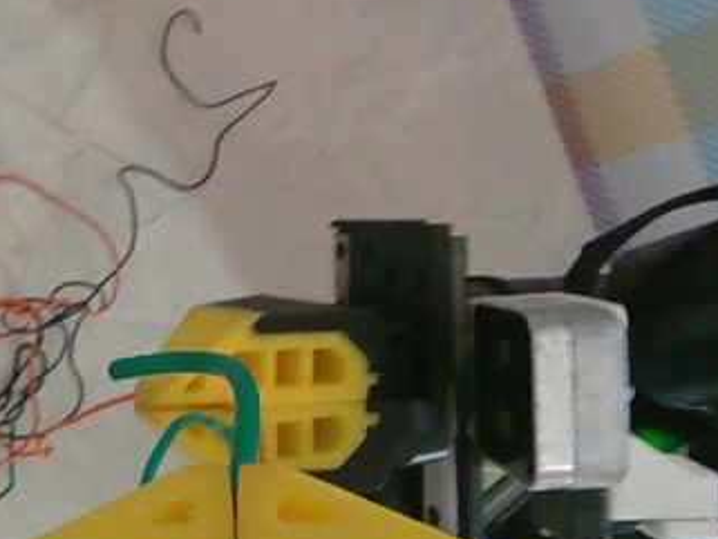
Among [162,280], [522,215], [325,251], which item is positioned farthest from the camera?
[522,215]

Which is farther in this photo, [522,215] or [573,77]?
[573,77]

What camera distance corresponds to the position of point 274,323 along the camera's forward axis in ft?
0.812

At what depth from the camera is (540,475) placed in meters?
0.215

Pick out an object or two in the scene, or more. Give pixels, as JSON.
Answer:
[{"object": "black cable", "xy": [213, 157]}, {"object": "green cable", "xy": [242, 430]}]

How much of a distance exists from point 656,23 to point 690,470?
2.101 ft

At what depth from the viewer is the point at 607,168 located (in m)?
0.857

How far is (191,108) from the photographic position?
0.493 m

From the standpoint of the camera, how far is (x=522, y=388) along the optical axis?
224 mm

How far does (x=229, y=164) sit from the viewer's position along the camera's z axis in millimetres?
507

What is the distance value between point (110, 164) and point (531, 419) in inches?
11.73

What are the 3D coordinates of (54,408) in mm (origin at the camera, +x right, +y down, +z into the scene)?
(-141, 65, 399)

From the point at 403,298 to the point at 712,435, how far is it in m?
0.133

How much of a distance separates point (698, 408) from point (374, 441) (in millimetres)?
122

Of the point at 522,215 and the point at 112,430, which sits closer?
the point at 112,430

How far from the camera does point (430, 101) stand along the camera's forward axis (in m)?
0.665

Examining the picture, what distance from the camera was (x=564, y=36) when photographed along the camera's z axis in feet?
2.767

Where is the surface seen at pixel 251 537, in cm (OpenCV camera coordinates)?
(-0.9, 2.2, 7.6)
